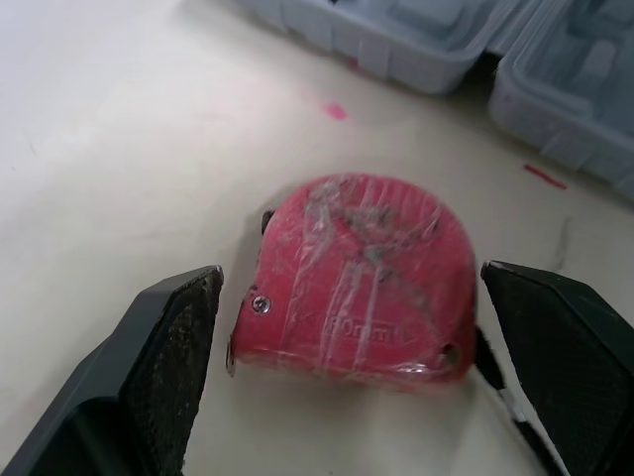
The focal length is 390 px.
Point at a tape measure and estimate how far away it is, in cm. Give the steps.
Location: (352, 278)
Opposite edges: (257, 259), (474, 296)
Apparent size = √((474 − 257)² + (296 − 259)²) = 220 px
Physical size ≈ 5.3 cm
Depth = focal length × physical size / apparent size = 390 × 5.3 / 220 = 9.4 cm
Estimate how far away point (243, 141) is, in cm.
14.1
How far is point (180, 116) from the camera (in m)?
0.145
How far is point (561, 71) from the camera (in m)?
0.149
